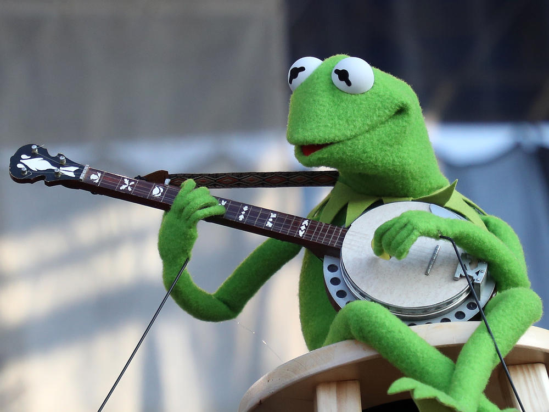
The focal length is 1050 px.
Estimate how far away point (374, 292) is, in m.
0.993
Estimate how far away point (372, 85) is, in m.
1.061
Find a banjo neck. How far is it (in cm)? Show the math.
Location: (166, 194)
Opposite edges: (12, 158), (341, 243)
Apparent size = sqrt((341 - 12)^2 + (243 - 158)^2) = 340 px
Actual size ≈ 35.0 cm
Depth = focal length * actual size / apparent size = 1050 * 35.0 / 340 = 108.1 cm
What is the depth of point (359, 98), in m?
1.053
